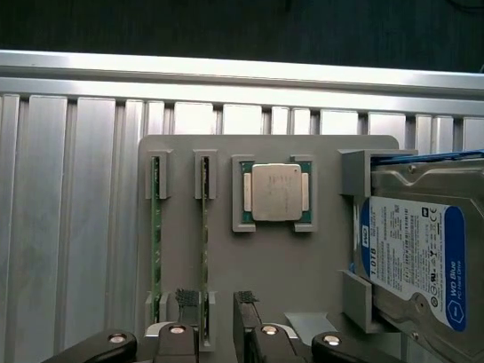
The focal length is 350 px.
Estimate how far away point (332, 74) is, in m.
0.29
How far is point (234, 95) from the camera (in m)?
0.29
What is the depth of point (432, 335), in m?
0.18
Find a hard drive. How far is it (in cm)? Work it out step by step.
Pixel: (419, 224)
Edges: (419, 156), (419, 342)
Span in the image = 342 − 156 = 186 px
Actual span ≈ 10.4 cm
Distance = focal length × actual span / span in the image = 350 × 10.4 / 186 = 19.6 cm
